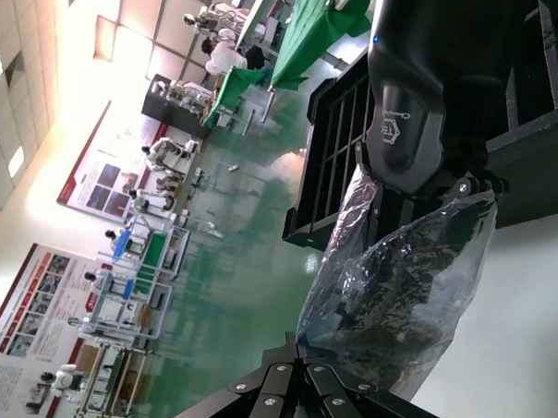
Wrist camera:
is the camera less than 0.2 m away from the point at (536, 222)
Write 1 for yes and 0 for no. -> 0
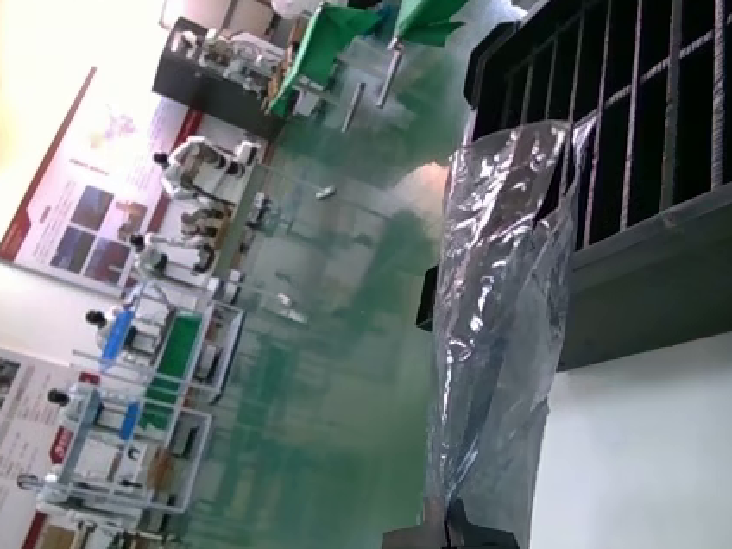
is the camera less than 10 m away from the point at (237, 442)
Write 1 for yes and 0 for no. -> 1
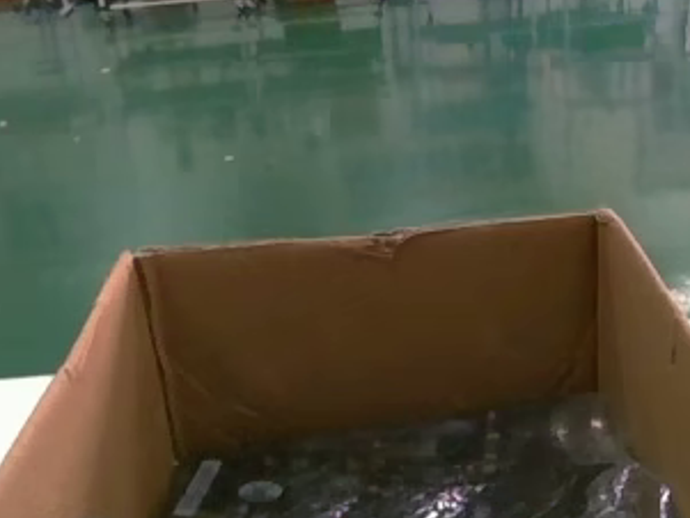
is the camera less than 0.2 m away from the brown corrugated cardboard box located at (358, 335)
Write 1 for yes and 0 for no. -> 0
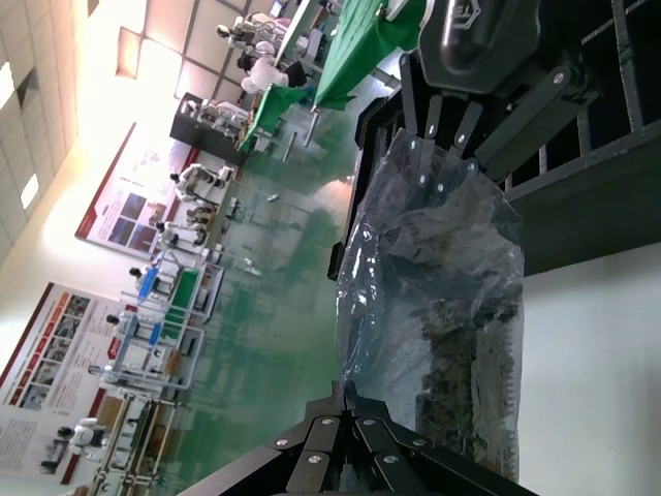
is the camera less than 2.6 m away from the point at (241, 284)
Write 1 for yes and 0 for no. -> 0
